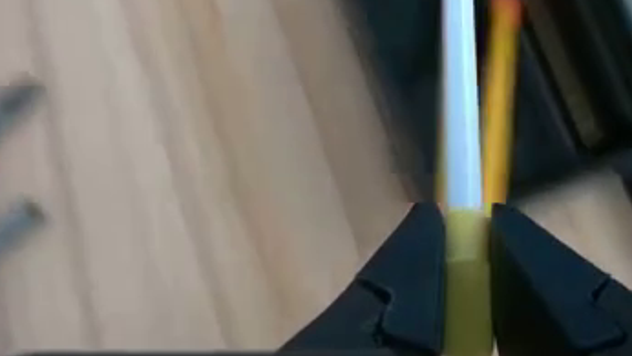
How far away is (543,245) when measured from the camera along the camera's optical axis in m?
0.084

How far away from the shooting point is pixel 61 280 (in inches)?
8.59

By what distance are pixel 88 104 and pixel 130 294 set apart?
0.233ft

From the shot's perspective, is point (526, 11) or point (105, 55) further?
point (526, 11)

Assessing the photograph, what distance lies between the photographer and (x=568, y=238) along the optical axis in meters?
0.248

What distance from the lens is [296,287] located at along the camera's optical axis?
0.228m

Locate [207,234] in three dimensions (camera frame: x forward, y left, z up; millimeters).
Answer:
(228, 38, -20)

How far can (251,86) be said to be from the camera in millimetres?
244

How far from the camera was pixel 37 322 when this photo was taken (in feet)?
0.703

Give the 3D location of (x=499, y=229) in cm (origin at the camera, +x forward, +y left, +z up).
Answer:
(9.2, -2.9, -0.8)

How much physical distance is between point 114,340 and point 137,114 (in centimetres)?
8.0

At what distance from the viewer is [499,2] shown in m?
0.258

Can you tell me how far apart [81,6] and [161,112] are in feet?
0.173

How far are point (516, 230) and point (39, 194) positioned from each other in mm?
183

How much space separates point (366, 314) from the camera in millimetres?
67

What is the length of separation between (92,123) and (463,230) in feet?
0.561

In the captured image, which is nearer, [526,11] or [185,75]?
[185,75]

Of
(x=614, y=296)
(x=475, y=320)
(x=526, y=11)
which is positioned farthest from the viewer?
(x=526, y=11)

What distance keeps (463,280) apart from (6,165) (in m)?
0.183

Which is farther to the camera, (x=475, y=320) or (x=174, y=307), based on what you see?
(x=174, y=307)

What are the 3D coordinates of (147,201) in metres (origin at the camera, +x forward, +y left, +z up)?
(0.228, 0.059, -0.008)

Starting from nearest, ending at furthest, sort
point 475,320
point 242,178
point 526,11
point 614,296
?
point 614,296
point 475,320
point 242,178
point 526,11

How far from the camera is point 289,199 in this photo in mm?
235
